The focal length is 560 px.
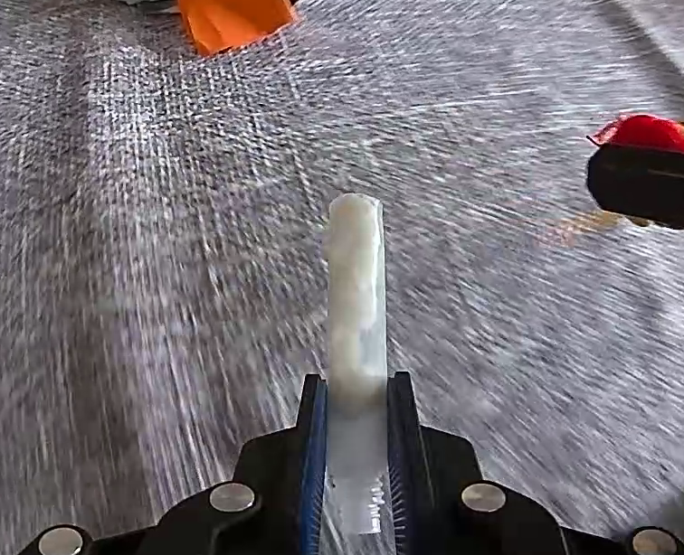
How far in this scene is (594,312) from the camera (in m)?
0.183

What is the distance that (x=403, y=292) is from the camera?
0.177 m

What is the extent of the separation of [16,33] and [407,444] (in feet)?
0.847

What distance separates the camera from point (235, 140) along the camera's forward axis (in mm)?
201

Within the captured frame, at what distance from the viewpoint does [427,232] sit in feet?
0.626

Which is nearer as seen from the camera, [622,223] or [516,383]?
[516,383]

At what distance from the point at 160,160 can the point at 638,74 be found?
0.251m

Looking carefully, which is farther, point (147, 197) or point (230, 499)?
point (147, 197)

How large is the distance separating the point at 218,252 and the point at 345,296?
0.063 metres

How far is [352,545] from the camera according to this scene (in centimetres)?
13.6

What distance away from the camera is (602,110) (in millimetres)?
241

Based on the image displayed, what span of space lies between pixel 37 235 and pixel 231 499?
0.135 meters

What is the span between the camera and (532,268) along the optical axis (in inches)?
7.43

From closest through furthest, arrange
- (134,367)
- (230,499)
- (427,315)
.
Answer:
1. (230,499)
2. (134,367)
3. (427,315)

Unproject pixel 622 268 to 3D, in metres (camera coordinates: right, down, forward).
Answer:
(0.107, -0.003, 0.194)

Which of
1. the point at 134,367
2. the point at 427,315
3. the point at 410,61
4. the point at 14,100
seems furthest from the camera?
the point at 410,61

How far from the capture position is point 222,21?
0.214 meters

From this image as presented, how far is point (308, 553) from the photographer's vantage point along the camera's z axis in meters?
0.071

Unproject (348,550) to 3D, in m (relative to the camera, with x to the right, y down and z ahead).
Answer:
(0.001, 0.072, 0.136)

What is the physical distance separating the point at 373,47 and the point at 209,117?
8.5cm

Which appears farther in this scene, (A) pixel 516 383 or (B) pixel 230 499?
(A) pixel 516 383

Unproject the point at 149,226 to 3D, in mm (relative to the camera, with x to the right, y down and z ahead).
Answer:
(-64, -17, 177)
